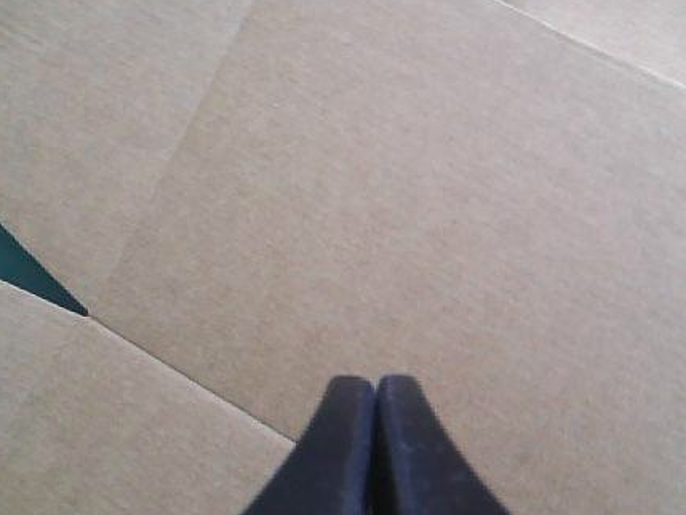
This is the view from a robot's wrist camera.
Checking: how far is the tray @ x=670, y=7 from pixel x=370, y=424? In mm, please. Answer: 358 mm.
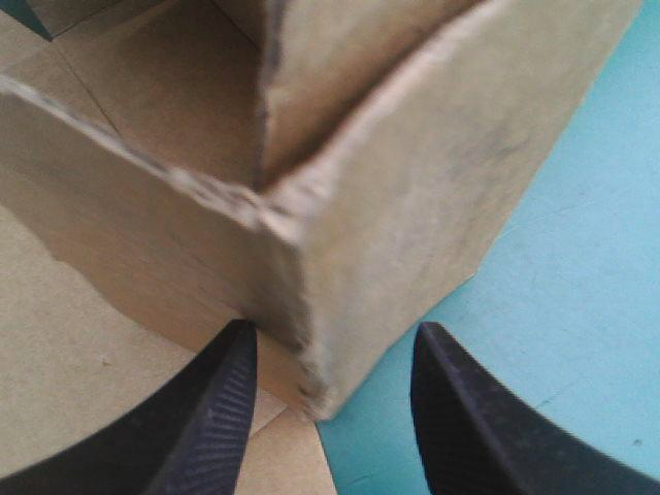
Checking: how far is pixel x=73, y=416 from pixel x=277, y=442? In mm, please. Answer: 93 mm.
